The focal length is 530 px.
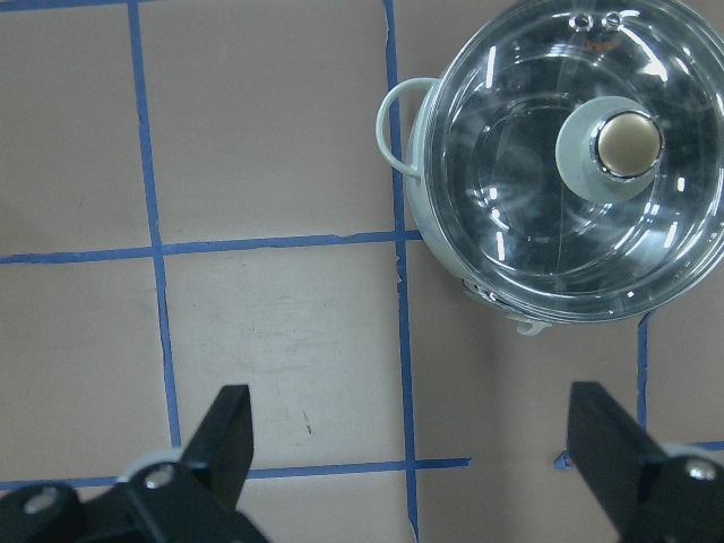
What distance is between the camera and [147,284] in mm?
524

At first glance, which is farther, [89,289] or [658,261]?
[89,289]

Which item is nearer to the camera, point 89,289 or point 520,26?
point 520,26

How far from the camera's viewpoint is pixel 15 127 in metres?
0.506

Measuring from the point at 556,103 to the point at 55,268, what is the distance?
0.488 m

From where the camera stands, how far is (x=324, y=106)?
19.96 inches

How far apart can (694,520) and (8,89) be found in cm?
61.5

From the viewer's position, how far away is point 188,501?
0.301 feet

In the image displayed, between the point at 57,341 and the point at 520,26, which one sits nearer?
the point at 520,26

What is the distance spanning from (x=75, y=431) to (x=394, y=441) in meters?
0.326

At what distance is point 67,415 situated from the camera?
1.762 feet

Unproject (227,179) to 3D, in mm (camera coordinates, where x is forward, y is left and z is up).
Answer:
(514, 139, 88)

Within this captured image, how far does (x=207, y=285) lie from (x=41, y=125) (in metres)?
0.219

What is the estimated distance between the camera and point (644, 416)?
1.778 ft

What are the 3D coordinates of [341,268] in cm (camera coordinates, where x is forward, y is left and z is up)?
(52.5, 3.0, 0.1)

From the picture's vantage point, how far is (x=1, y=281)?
52.2 cm

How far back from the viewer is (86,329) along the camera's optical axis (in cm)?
52.8

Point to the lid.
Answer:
(533, 192)
